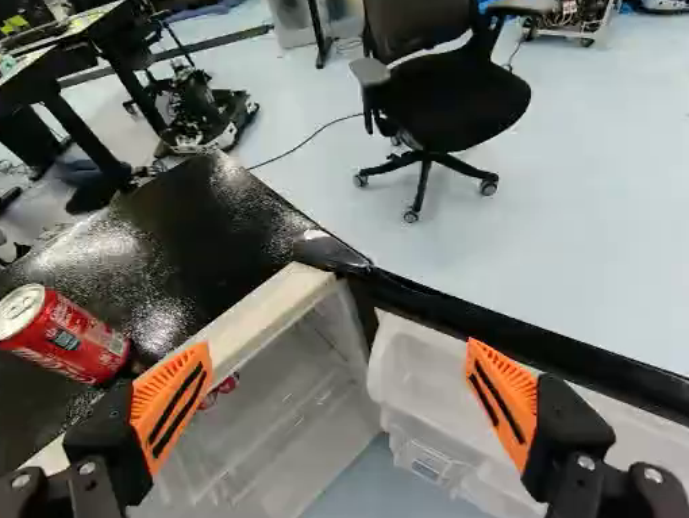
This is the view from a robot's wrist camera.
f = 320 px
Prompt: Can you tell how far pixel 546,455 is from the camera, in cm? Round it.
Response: 11

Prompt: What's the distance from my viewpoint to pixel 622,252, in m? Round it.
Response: 1.21

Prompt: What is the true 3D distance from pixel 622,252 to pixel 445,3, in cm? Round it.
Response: 113

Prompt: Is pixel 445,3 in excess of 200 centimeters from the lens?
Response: No

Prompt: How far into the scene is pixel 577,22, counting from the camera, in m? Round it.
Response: 2.18

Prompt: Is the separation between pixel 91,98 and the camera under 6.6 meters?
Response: Yes

